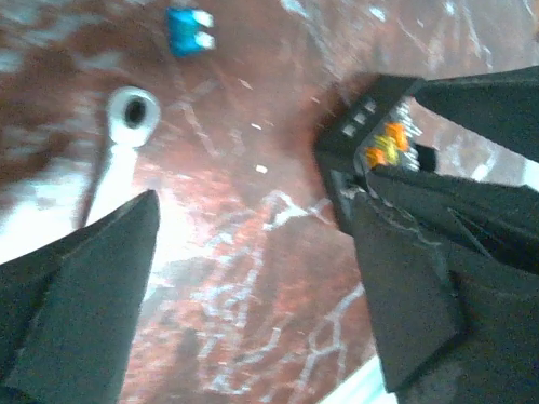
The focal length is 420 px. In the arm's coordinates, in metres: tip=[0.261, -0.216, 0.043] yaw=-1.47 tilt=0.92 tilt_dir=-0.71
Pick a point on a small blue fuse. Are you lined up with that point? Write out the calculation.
Small blue fuse: at (186, 23)
Spot straight below the gripper: (162, 162)
Offset right in the image ≈ 0.013 m
Offset up in the image ≈ 0.059 m
Image right, in the arm's axes = (cos(yaw), sin(yaw)) = (cos(-1.47), sin(-1.47)) = (0.101, -0.995)
Image up, in the arm's axes = (-sin(yaw), cos(yaw)) = (0.995, 0.101)
Move = offset right × image right + offset up × image up = 0.013 × (0.101, -0.995) + 0.059 × (0.995, 0.101) = (0.060, -0.007) m
Goal = tip + move = (0.261, -0.216) + (0.060, -0.007) = (0.321, -0.223) m
Distance to move = √(0.060² + (-0.007)²) = 0.060 m
Lined up (within 0.02 m)? 0.060 ≥ 0.02, so no
